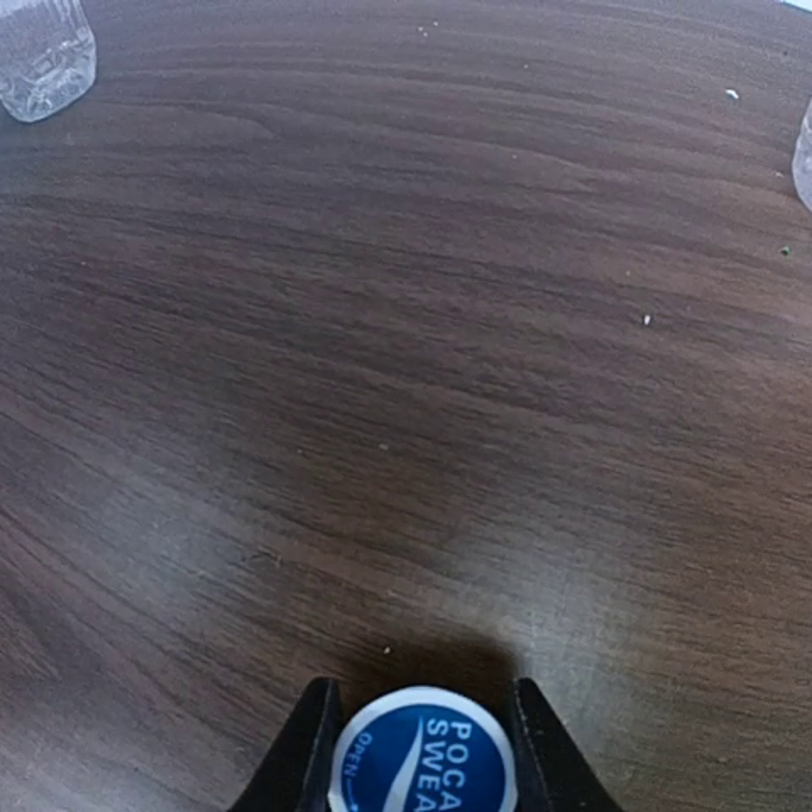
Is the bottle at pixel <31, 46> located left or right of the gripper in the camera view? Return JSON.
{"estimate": "left"}

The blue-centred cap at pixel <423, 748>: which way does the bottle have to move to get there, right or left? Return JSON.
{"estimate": "right"}

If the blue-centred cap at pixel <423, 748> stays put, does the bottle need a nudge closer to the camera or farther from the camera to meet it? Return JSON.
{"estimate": "closer"}

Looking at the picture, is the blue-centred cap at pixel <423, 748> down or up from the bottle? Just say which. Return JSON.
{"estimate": "down"}

